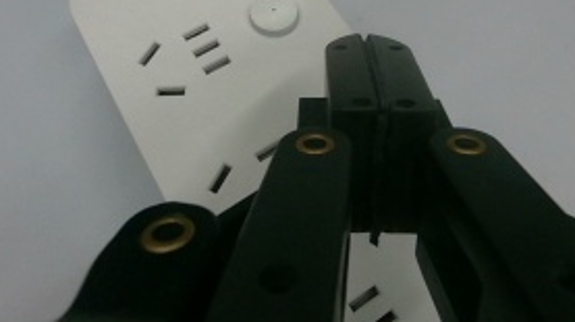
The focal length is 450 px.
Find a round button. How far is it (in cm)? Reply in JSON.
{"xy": [272, 7], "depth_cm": 13.2}
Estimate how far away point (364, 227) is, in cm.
8.5
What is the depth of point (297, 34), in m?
0.13
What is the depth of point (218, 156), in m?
0.12
